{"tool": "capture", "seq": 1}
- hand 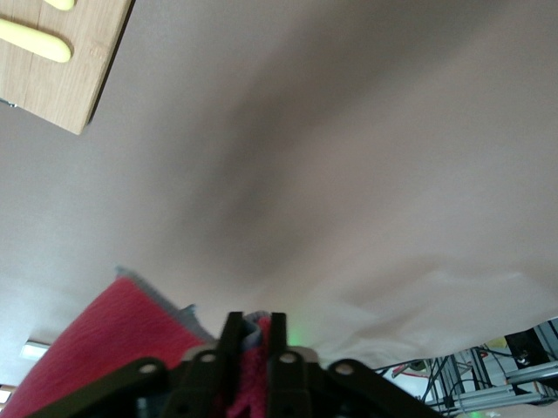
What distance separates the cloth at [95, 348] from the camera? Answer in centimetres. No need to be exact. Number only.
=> 15
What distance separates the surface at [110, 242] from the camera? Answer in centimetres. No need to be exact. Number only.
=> 52
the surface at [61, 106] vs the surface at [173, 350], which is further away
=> surface at [61, 106]
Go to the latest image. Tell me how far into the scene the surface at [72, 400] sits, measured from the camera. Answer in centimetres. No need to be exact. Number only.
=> 10
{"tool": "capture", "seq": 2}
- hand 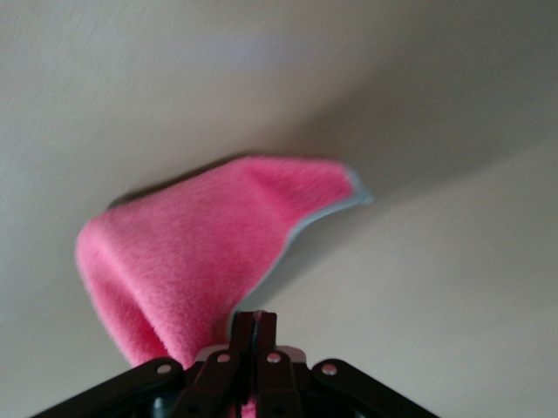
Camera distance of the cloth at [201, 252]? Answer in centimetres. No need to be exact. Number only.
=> 18
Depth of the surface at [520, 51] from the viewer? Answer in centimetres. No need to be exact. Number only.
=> 16
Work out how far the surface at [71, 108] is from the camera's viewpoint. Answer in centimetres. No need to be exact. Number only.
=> 17
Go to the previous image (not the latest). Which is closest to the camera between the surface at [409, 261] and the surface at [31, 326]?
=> surface at [409, 261]
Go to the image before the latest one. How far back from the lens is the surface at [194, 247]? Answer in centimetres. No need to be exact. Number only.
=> 52
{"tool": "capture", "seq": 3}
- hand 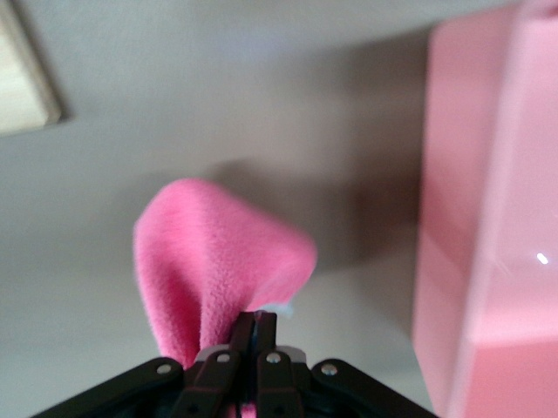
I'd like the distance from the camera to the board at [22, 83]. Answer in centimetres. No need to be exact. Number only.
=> 21
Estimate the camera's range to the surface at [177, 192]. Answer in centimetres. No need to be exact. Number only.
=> 20
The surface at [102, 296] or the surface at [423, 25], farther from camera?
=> surface at [102, 296]
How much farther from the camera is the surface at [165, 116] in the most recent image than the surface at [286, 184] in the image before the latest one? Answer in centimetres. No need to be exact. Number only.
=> 5
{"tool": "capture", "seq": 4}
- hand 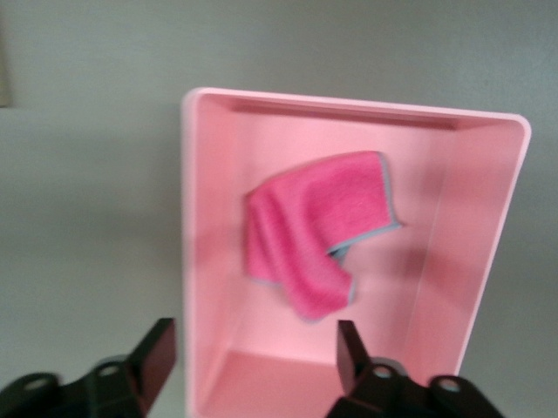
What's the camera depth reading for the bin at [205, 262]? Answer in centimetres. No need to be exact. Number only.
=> 32
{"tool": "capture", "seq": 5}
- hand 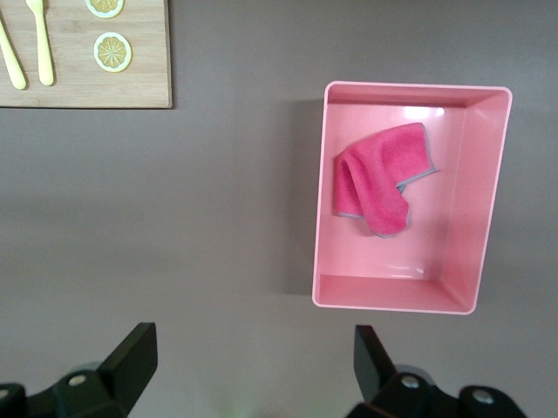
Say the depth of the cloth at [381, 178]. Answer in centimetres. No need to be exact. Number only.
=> 52
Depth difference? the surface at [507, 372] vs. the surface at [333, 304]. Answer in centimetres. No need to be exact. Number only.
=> 12
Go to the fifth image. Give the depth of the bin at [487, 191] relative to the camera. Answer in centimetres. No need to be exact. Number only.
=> 47
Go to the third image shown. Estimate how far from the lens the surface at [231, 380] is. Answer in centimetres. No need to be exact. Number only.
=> 11
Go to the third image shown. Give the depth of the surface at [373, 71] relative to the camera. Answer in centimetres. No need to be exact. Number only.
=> 22
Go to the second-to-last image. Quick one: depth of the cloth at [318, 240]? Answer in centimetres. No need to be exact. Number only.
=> 34
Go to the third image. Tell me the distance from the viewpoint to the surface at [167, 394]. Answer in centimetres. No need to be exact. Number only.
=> 10
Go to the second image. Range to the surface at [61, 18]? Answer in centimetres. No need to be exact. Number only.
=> 14
